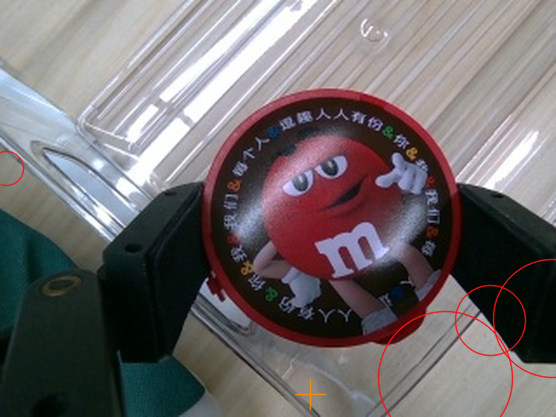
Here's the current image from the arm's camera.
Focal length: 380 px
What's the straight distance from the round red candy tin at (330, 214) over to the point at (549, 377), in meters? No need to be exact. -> Best guess: 0.16 metres.
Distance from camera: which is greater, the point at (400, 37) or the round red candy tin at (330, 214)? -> The point at (400, 37) is further away.
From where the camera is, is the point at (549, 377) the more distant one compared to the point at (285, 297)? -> yep
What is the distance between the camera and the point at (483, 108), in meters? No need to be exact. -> The depth is 0.17 metres.
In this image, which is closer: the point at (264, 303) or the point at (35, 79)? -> It looks like the point at (264, 303) is nearer.
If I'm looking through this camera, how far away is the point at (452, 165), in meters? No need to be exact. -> Close to 0.17 metres.
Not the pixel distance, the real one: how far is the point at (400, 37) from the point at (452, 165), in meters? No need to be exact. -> Roughly 0.07 metres.
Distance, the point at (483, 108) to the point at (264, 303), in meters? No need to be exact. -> My estimate is 0.15 metres.
